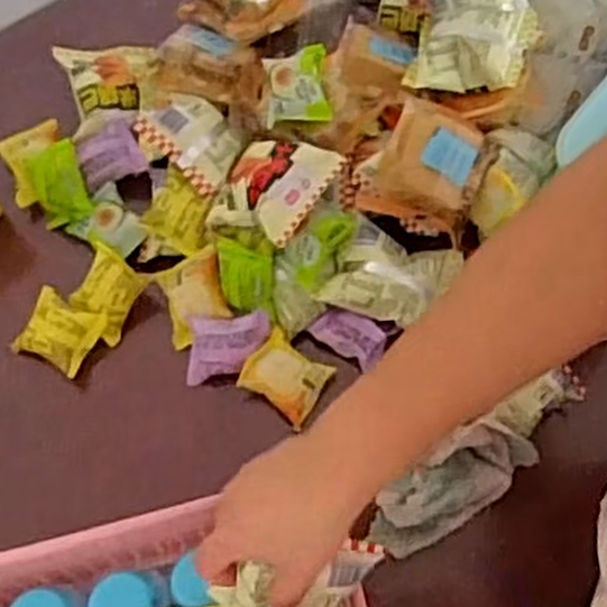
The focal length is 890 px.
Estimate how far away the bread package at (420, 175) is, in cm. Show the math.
Edges: (450, 111), (401, 225)
True size ≈ 10.7 cm
Apparent size = sqrt((450 - 401)^2 + (225 - 111)^2) = 124 px
Distance = focal length * true size / apparent size = 890 * 10.7 / 124 = 76.8 cm
